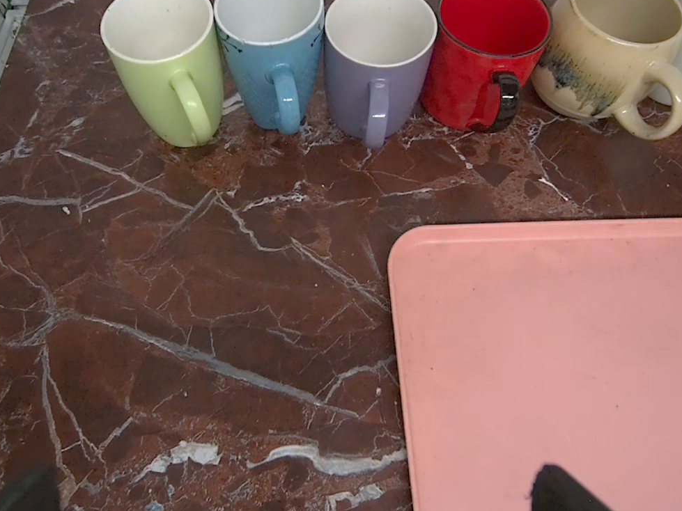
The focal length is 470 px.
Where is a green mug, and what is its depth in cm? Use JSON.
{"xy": [156, 28], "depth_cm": 37.9}
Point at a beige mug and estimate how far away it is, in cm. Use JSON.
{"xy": [611, 51], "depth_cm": 34.8}
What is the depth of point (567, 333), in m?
0.331
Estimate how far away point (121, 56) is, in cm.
32.4
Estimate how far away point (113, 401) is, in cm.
31.9
